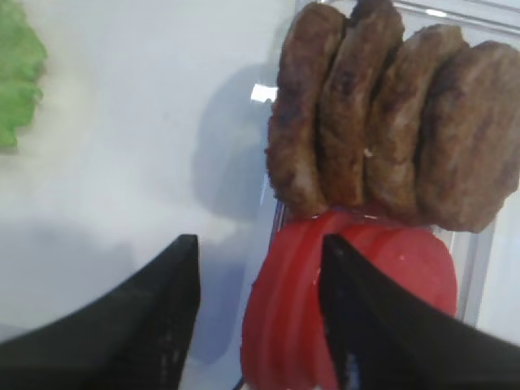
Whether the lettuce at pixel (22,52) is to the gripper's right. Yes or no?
No.
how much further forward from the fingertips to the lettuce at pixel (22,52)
100 mm.
